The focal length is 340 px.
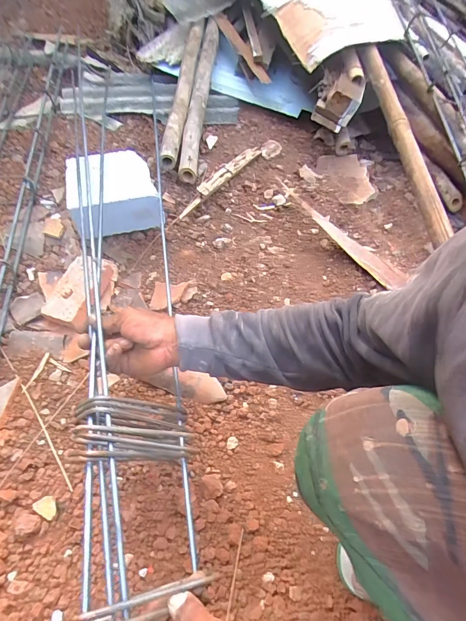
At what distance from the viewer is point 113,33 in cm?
120.4

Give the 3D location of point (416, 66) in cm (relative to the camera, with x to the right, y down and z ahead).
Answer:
(64.8, -86.0, 121.6)

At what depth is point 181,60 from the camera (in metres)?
1.168

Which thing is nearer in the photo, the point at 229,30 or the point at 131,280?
the point at 131,280

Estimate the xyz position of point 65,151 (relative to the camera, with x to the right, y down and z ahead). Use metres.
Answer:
(-0.505, -0.479, 1.039)

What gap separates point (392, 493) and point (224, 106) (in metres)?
1.278

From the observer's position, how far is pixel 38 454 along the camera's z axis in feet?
1.971

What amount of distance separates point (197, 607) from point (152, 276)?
0.648m

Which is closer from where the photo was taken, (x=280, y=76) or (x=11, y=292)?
(x=11, y=292)

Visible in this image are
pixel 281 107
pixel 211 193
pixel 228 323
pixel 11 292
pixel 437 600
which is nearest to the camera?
pixel 437 600

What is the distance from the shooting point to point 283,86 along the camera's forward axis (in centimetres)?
119.7

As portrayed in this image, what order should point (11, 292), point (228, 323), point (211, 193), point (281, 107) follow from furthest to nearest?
point (281, 107), point (211, 193), point (11, 292), point (228, 323)

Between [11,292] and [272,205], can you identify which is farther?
[272,205]

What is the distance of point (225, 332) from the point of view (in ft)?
1.462

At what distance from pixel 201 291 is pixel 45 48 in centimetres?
123.2

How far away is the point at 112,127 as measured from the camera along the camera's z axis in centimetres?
112.1

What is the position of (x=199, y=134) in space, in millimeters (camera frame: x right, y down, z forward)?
(-101, -531, 1040)

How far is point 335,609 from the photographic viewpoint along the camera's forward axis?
49.6 centimetres

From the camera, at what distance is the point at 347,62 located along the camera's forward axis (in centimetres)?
104.4

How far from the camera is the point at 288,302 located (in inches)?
32.46

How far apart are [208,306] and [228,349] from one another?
1.196 feet

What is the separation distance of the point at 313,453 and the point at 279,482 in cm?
38.3

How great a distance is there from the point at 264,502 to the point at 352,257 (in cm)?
59.3
